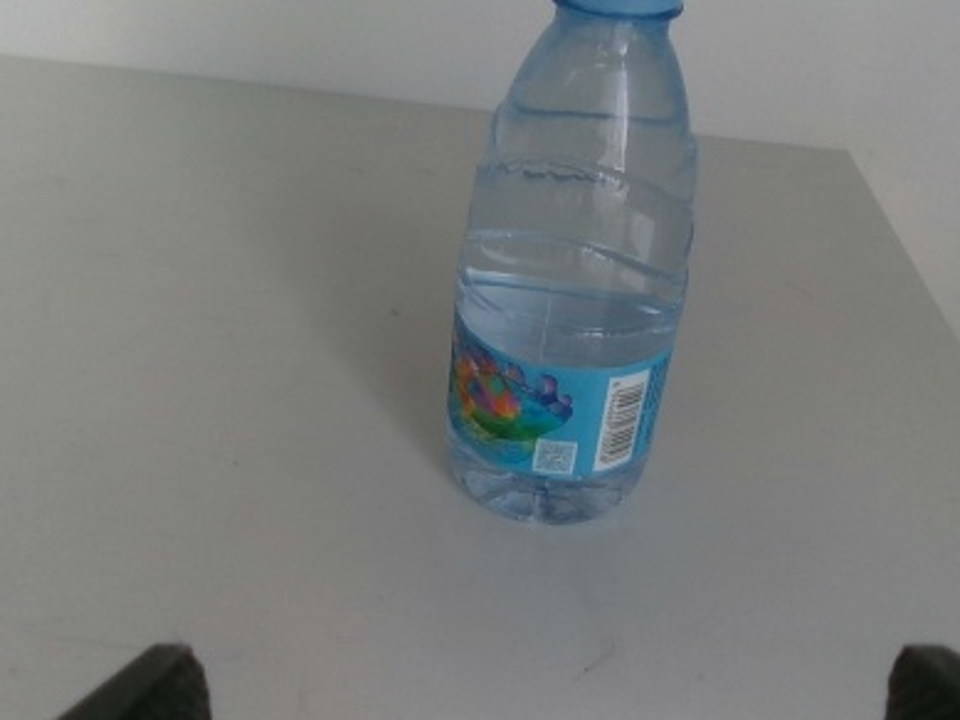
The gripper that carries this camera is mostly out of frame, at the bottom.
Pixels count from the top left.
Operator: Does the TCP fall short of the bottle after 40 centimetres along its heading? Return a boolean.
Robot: False
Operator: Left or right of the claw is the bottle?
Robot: right
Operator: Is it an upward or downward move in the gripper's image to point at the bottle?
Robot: Up, in the image.
